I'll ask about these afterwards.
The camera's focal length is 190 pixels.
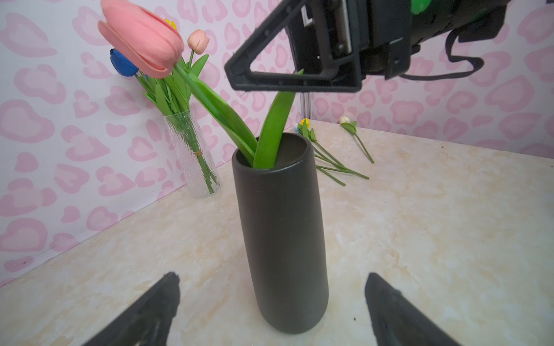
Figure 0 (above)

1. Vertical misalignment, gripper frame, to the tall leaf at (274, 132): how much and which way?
Up by 0.047 m
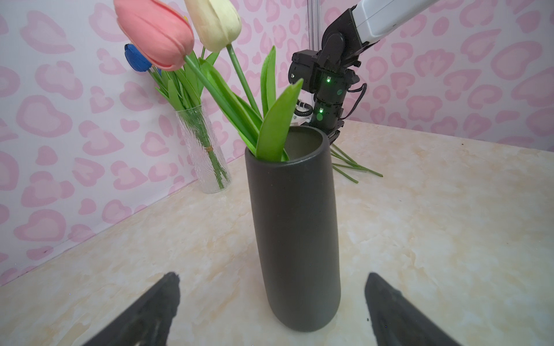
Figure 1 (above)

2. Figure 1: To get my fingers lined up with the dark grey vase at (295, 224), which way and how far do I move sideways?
Right by 0.022 m
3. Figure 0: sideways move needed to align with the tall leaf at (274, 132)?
Right by 0.005 m
